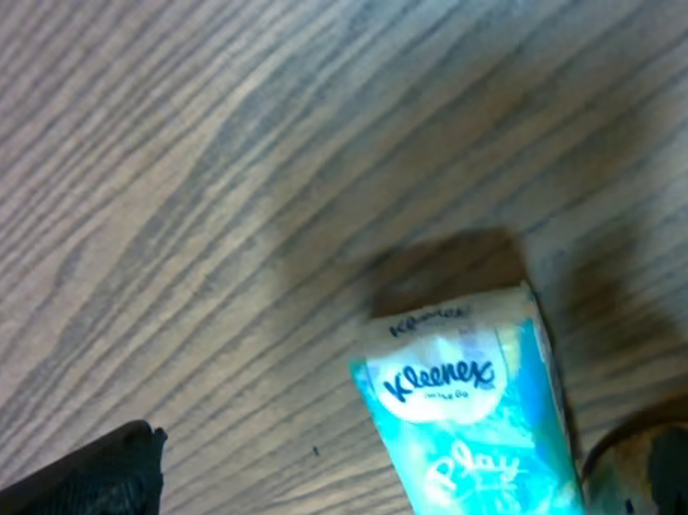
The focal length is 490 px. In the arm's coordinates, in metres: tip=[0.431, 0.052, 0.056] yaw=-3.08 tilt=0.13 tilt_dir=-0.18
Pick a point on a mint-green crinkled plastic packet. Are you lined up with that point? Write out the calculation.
Mint-green crinkled plastic packet: at (454, 370)
Where the gripper would land: (435, 351)
Gap right in the image ≈ 0.005 m
Gap up in the image ≈ -0.004 m
Image right, in the arm's axes = (cos(yaw), sin(yaw)) = (cos(-3.08), sin(-3.08)) = (-0.998, -0.062)
Image up, in the arm's axes = (-sin(yaw), cos(yaw)) = (0.062, -0.998)
Move = gap right × image right + gap up × image up = 0.005 × (-0.998, -0.062) + (-0.004) × (0.062, -0.998) = (-0.005, 0.004) m
New position = tip + move = (0.431, 0.052) + (-0.005, 0.004) = (0.426, 0.056) m
Distance to move = √((-0.005)² + 0.004²) = 0.006 m
Lined up (within 0.02 m)? 0.006 < 0.02, so yes
